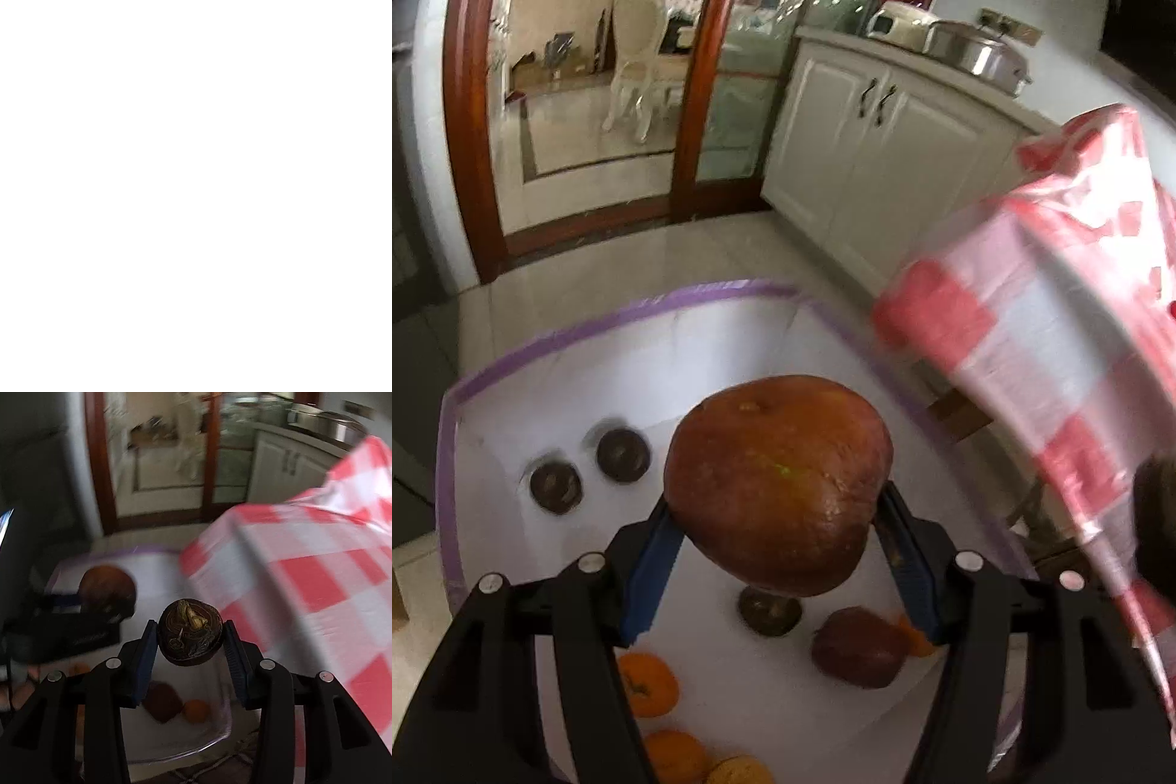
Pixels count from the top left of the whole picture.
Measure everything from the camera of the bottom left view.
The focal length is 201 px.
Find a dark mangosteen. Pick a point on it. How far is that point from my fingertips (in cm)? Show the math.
Where the fingertips would meet: at (192, 632), depth ≈ 12.9 cm
Dark mangosteen: at (189, 635), depth ≈ 10.5 cm
Ahead = object depth - fingertip depth = 10.5 - 12.9 = -2.4 cm
Right of the fingertips ≈ -0.2 cm
Down from the fingertips ≈ -0.5 cm
Distance = sqrt(ahead^2 + right^2 + down^2) = sqrt((-2.4)^2 + (-0.2)^2 + (-0.5)^2) = 2.5 cm
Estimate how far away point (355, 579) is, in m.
0.151
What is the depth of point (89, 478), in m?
1.036
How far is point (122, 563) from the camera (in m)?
0.357
